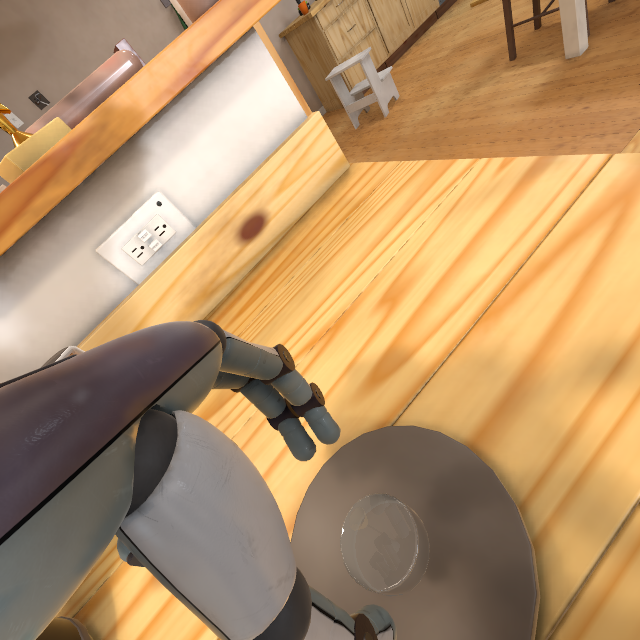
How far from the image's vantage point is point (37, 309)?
457mm

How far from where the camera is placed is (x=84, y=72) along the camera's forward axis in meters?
3.079

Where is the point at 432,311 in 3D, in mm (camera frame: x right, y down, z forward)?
(99, -7, 314)

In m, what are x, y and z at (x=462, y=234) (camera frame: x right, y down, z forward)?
(0.141, -0.084, 0.352)

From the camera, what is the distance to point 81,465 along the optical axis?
0.193ft

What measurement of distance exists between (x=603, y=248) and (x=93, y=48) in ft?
13.763

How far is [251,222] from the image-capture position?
545 mm

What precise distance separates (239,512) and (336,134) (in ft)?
13.192

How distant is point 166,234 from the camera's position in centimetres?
50.0

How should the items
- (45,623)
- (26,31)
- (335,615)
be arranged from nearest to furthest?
(45,623)
(335,615)
(26,31)

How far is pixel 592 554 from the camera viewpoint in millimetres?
170

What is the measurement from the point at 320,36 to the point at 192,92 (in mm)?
3851

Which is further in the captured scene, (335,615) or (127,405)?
(335,615)

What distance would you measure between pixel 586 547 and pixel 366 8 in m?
4.639

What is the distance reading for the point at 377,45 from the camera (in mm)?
3713

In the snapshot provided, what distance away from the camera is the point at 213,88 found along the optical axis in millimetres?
480

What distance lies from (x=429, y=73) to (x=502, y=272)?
147.31 inches

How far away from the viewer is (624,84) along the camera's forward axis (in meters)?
1.723

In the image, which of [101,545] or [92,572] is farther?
[92,572]

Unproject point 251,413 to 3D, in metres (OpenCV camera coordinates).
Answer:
(-0.070, 0.095, 0.363)

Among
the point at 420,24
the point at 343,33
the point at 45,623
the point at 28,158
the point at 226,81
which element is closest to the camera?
the point at 45,623

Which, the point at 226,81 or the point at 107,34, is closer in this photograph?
the point at 226,81

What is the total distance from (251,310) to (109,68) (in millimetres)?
383
